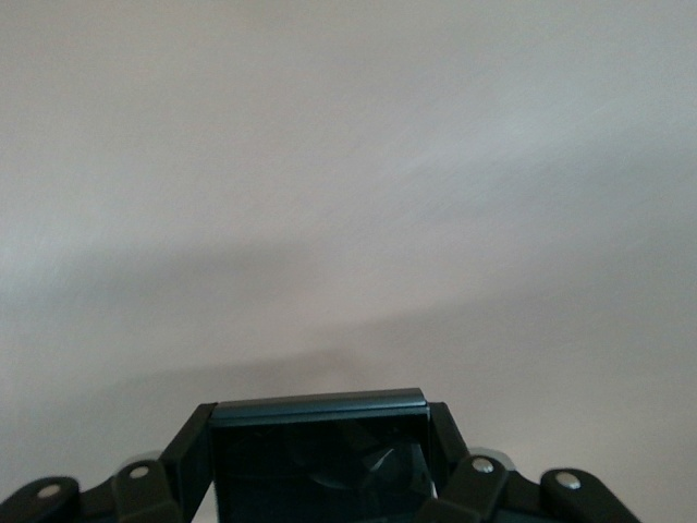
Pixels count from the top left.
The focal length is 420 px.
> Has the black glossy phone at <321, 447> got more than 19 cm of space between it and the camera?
No
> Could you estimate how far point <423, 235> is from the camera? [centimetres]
Somewhere near 23 cm.
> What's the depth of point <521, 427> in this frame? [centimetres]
25 cm from the camera.
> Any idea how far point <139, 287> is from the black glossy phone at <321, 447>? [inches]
Estimated: 6 in.
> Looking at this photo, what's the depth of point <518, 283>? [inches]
10 in or so.
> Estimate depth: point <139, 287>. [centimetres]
Maybe 22 cm.
